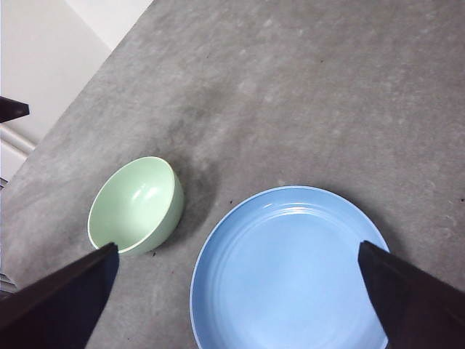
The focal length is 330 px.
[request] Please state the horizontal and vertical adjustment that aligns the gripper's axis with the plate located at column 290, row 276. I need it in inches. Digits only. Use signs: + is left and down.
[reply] (-2.0, 5.6)
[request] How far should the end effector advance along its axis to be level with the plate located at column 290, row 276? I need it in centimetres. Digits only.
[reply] 16.4
